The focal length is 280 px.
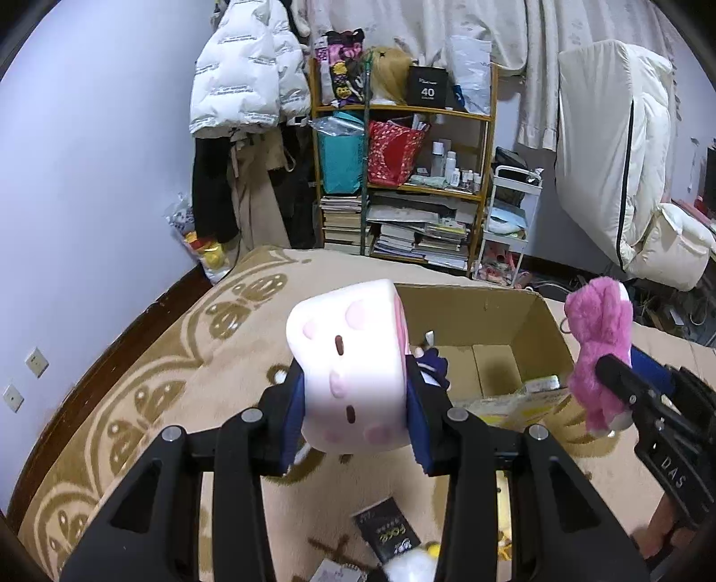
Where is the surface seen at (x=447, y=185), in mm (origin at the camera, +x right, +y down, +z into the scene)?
(380, -434, 1016)

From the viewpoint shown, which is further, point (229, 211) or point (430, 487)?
point (229, 211)

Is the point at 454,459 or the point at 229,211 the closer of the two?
the point at 454,459

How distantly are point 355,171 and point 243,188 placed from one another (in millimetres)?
464

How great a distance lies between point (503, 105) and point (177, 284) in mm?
1737

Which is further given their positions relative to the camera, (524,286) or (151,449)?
(524,286)

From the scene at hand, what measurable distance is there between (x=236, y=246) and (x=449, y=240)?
36.80 inches

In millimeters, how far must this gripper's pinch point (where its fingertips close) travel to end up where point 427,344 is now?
238

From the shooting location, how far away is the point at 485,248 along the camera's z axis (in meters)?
1.224

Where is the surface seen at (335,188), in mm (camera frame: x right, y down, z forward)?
(-75, -419, 1058)

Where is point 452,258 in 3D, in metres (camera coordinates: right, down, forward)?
(0.434, -0.149, 1.161)

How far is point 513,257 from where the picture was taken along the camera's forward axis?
4.068 ft

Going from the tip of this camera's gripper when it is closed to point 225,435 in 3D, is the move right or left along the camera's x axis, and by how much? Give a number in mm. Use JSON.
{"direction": "left", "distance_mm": 37}

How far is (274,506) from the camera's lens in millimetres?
218

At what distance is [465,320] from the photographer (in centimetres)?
34.5

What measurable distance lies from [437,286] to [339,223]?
0.896m

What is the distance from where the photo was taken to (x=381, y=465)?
0.262 metres

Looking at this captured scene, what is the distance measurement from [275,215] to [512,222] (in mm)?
984

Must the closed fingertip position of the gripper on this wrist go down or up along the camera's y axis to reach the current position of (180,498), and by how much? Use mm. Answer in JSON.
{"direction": "down", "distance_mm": 18}

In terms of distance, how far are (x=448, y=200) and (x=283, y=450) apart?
3.836 ft

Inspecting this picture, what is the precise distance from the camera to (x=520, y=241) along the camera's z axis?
0.963m

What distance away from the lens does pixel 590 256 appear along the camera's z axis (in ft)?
3.674

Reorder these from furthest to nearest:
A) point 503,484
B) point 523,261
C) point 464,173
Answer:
1. point 523,261
2. point 464,173
3. point 503,484

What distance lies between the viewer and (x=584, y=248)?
1.111 metres

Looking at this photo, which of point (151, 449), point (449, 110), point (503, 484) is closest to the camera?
point (151, 449)

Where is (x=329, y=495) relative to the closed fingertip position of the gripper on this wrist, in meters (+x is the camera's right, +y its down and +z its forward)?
(-0.025, 0.180, 0.103)

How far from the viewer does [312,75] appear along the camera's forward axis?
0.799 metres
